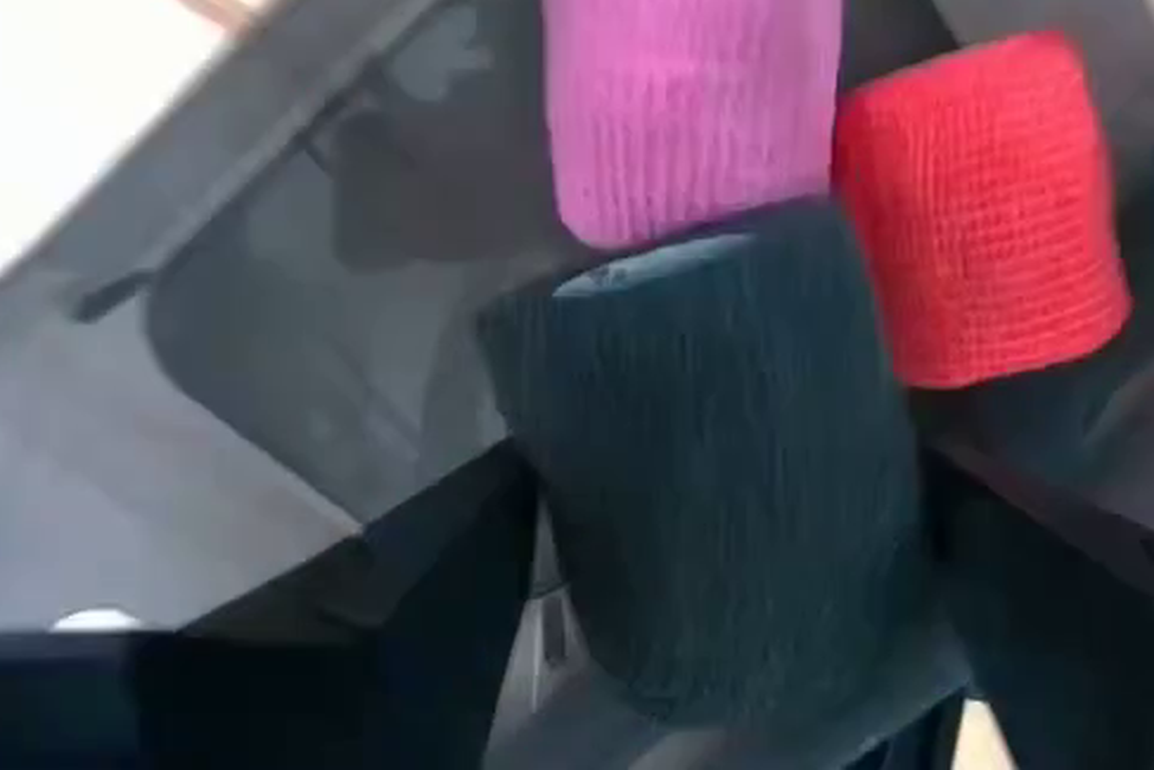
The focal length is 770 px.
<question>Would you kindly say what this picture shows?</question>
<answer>Three textured, fabric-like rolls, one pink, one red and one dark blue-green, are seen close up against a grey container, with dark gripper fingers at the edge.</answer>
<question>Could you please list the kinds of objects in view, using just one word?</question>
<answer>Rolls</answer>
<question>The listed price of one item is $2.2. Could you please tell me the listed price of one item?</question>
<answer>The listed price of one item is $2.2.</answer>
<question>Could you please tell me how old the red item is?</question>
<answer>Can't tell from the photo.</answer>
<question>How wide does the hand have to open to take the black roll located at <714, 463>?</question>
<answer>45 millimetres</answer>
